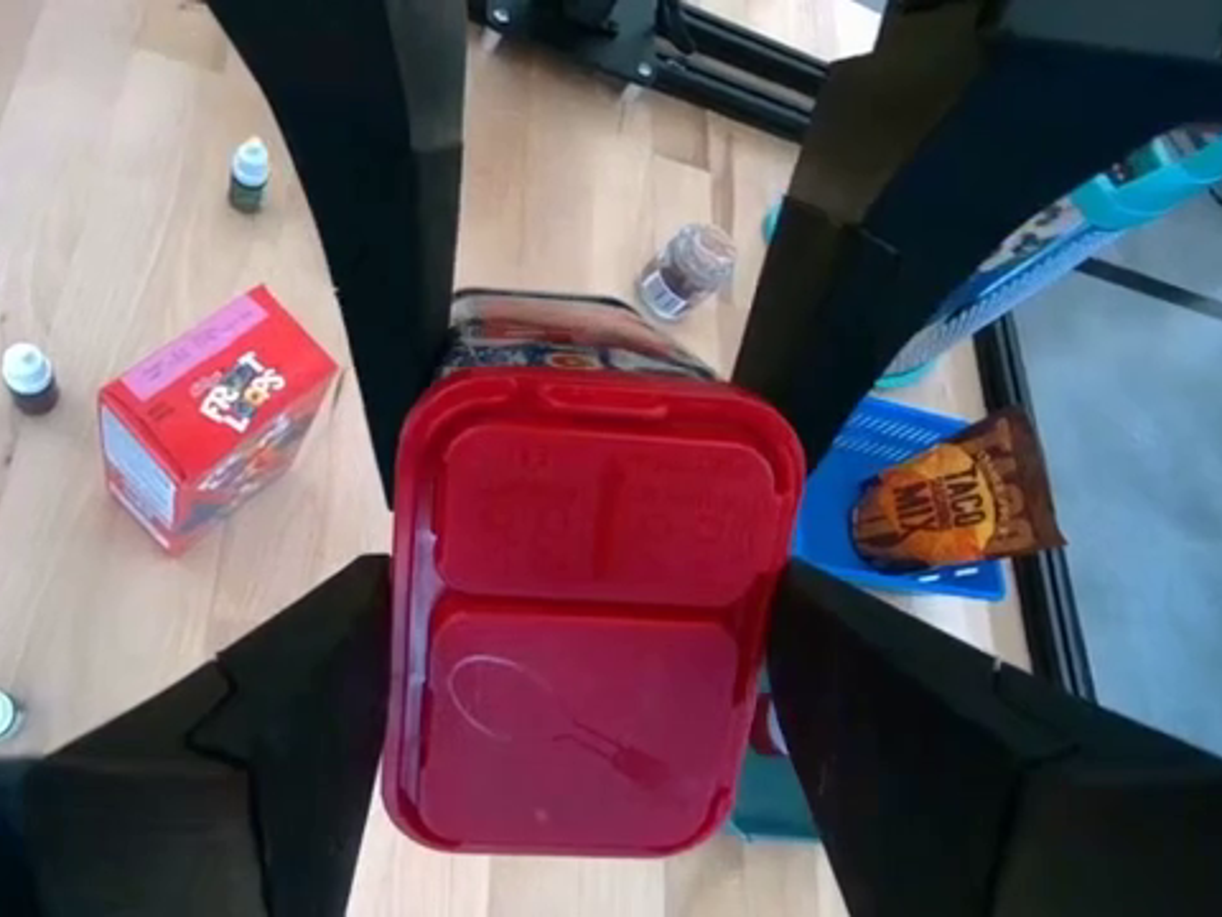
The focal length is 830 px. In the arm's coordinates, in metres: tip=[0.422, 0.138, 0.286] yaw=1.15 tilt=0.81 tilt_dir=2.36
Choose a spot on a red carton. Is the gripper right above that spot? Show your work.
Red carton: at (210, 408)
Spot straight below the gripper: (589, 594)
Offset right in the picture ≈ -0.055 m
Offset up in the picture ≈ 0.095 m
Picture right, in the arm's axes = (cos(yaw), sin(yaw)) = (cos(1.15), sin(1.15)) = (0.408, 0.913)
Picture up, in the arm's axes = (-sin(yaw), cos(yaw)) = (-0.913, 0.408)
Move = offset right × picture right + offset up × picture up = -0.055 × (0.408, 0.913) + 0.095 × (-0.913, 0.408) = (-0.109, -0.011) m
Goal = tip + move = (0.422, 0.138) + (-0.109, -0.011) = (0.313, 0.127) m
Length of the move = √((-0.109)² + (-0.011)²) = 0.110 m
Lined up (within 0.02 m)? 0.110 ≥ 0.02, so no
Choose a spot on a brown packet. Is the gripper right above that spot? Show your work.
Brown packet: at (955, 508)
Spot straight below the gripper: (589, 594)
Offset right in the picture ≈ 0.344 m
Offset up in the picture ≈ 0.124 m
Picture right, in the arm's axes = (cos(yaw), sin(yaw)) = (cos(1.15), sin(1.15)) = (0.408, 0.913)
Picture up, in the arm's axes = (-sin(yaw), cos(yaw)) = (-0.913, 0.408)
Move = offset right × picture right + offset up × picture up = 0.344 × (0.408, 0.913) + 0.124 × (-0.913, 0.408) = (0.027, 0.365) m
Goal = tip + move = (0.422, 0.138) + (0.027, 0.365) = (0.449, 0.503) m
Length of the move = √(0.027² + 0.365²) = 0.366 m
Lined up (within 0.02 m)? 0.366 ≥ 0.02, so no
